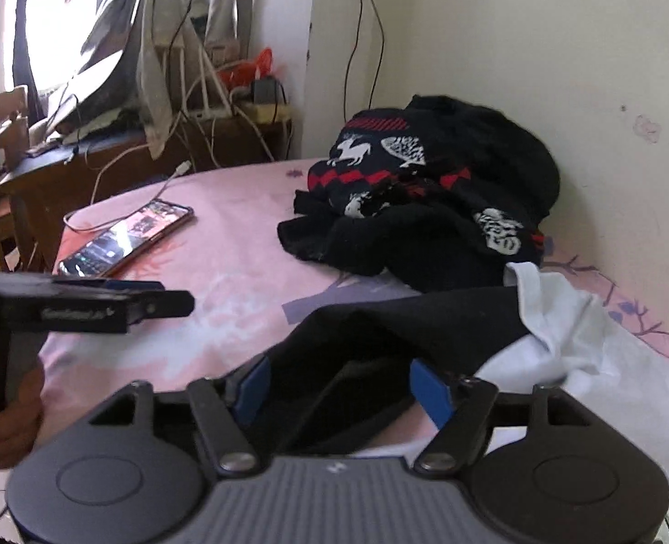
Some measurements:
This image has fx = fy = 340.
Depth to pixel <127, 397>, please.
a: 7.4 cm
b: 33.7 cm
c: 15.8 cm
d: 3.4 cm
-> a
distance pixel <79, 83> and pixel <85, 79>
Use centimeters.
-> 2.1 cm
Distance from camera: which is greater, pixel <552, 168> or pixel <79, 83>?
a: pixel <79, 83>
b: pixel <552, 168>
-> a
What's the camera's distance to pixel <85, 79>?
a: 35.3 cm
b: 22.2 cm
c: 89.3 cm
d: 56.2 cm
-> d
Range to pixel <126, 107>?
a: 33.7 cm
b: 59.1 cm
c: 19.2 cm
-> b
